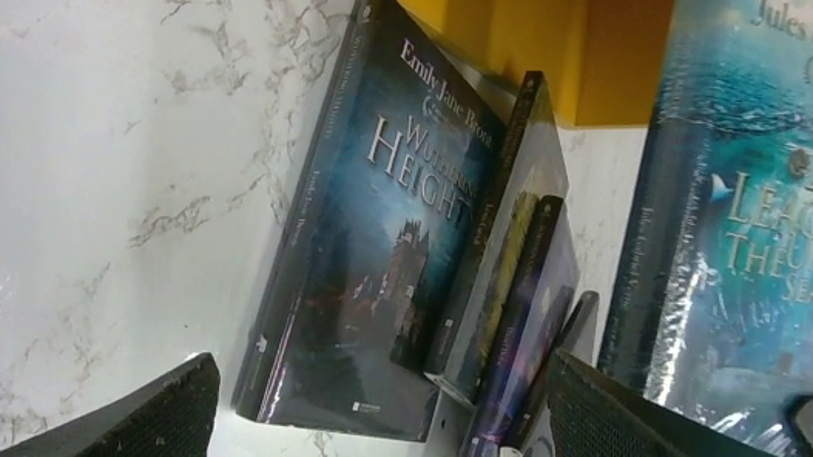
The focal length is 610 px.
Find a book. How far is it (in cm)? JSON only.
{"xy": [404, 148], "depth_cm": 32.3}
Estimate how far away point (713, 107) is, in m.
0.226
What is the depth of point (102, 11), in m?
0.213
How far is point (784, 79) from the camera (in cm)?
23.5
